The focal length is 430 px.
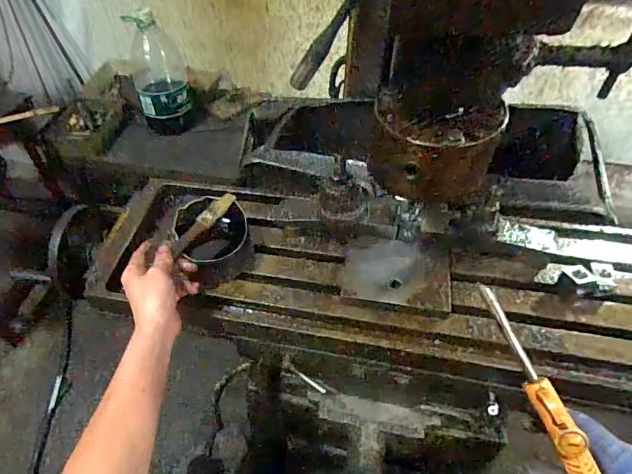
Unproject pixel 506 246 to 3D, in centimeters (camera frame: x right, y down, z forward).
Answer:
(23.3, 1.6, 56.8)

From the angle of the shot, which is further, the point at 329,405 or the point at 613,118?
the point at 613,118

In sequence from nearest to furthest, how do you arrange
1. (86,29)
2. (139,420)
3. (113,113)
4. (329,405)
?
(139,420) < (329,405) < (113,113) < (86,29)

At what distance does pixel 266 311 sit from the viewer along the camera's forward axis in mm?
537

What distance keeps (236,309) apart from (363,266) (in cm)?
17.4

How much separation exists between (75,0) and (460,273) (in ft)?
6.144

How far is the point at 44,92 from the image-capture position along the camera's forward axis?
1.838m

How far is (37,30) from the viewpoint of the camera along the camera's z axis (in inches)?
67.96

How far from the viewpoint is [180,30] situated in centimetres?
169.9

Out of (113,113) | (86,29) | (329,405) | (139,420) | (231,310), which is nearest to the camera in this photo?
(139,420)

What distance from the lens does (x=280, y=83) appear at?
1.754 meters

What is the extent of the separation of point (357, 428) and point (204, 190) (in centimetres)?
43.1

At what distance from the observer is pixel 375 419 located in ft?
2.022

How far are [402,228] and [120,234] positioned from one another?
0.409 meters

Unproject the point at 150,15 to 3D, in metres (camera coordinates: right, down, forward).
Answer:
(-0.502, -0.656, 1.290)

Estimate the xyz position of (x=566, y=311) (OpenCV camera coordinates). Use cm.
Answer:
(29.2, 9.3, 54.0)

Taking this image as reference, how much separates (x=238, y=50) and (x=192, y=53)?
7.85 inches

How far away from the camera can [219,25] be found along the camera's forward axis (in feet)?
5.486

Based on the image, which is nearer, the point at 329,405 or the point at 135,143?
the point at 329,405

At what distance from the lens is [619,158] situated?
1.725m

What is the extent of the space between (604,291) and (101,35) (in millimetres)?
1951

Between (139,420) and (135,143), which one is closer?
(139,420)

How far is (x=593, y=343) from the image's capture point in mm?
524
